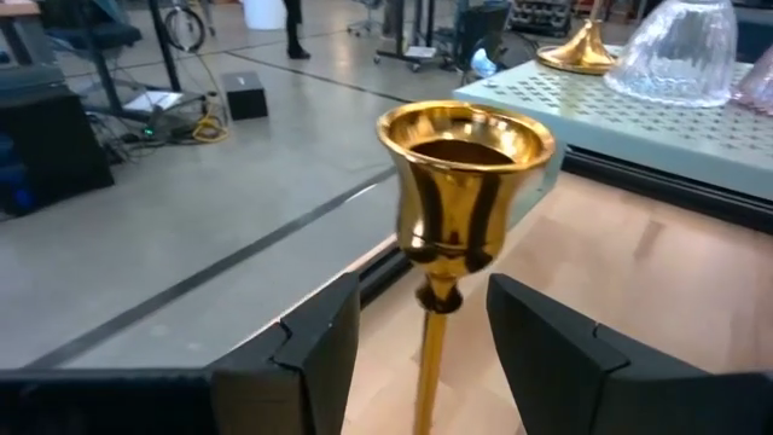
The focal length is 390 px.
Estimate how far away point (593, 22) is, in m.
0.28
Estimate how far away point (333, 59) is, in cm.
435.1
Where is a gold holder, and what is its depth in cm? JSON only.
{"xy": [581, 56], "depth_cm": 28.4}
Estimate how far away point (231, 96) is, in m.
2.91
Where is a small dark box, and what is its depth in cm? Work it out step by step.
Location: (245, 92)
Endpoints: (228, 98), (264, 92)
Apparent size = √((264 - 228)² + (98 - 92)²) = 36 px
True size ≈ 26.4 cm
Distance from the camera = focal length · true size / apparent size = 390 · 26.4 / 36 = 286.0 cm
